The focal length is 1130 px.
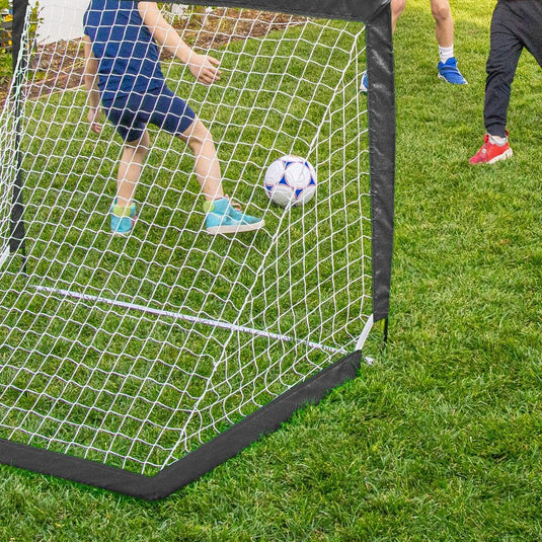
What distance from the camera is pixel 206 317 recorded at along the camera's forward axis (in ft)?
12.5

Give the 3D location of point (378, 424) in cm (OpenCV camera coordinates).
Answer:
(29, 41, 305)

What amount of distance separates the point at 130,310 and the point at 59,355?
41 cm

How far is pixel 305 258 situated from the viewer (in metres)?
4.18

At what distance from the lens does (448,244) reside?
422 centimetres

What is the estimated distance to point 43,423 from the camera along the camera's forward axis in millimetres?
3146

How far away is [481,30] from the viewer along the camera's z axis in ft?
26.0

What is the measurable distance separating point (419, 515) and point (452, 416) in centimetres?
45

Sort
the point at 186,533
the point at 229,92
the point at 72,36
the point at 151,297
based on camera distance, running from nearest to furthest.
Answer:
the point at 186,533 → the point at 151,297 → the point at 229,92 → the point at 72,36

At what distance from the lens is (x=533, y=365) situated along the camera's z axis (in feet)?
10.8

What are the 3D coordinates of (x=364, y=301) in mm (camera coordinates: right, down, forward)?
(319, 103, 3862)

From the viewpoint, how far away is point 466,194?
15.6ft

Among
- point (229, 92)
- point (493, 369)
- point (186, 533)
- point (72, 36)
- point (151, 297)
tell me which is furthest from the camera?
point (72, 36)

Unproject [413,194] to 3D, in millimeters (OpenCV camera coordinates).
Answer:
(606, -327, 4779)

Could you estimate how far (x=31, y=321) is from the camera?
3.82 metres

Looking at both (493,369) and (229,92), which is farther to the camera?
(229,92)

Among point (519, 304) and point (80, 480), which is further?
point (519, 304)

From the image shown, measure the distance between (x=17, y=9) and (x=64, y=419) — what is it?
1.65 m

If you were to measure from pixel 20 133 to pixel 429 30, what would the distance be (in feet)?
15.2

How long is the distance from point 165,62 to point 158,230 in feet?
2.23

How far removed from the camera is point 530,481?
277 cm

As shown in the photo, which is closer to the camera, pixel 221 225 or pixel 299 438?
pixel 299 438

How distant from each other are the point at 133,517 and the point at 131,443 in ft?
1.20
